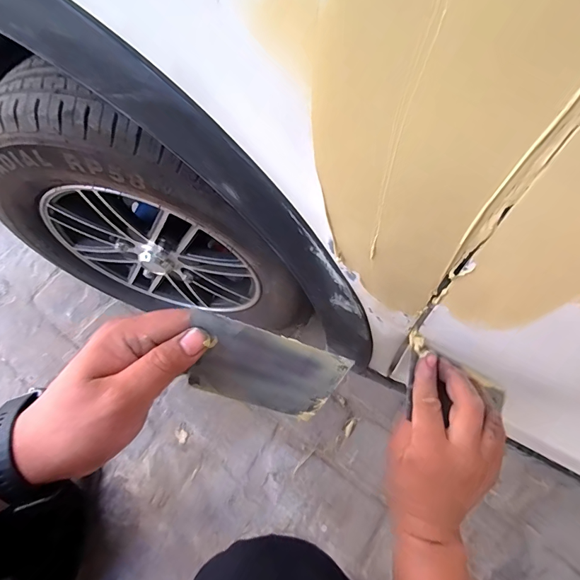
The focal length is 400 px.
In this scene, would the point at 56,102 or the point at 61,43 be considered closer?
the point at 61,43

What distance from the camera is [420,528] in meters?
0.355

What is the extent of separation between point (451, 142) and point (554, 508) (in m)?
0.849

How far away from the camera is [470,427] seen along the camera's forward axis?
0.339m

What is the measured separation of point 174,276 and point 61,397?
476mm

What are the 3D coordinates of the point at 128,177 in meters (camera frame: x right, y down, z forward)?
(-0.175, -0.122, 0.431)

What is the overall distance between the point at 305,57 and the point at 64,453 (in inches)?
10.03

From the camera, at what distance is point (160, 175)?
425 mm

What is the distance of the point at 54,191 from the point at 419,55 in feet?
1.764

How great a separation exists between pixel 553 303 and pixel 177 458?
0.731 meters

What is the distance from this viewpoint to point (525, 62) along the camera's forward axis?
162 mm

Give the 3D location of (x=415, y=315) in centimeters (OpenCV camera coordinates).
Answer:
(10.9, 2.2, 34.3)

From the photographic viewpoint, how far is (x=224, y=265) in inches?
24.07

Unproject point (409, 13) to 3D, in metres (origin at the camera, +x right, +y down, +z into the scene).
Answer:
(0.049, -0.114, 0.164)

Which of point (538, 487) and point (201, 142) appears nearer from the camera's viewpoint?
point (201, 142)

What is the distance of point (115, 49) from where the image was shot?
234mm

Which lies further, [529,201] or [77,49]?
[77,49]

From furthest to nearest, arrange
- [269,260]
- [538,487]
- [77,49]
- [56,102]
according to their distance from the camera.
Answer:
1. [538,487]
2. [269,260]
3. [56,102]
4. [77,49]

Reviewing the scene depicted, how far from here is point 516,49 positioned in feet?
0.525

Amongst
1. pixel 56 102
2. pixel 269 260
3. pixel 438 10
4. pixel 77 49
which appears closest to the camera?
pixel 438 10

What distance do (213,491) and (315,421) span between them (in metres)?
0.237

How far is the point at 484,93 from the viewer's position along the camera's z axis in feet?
0.577

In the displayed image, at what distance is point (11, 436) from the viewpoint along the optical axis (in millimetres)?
243
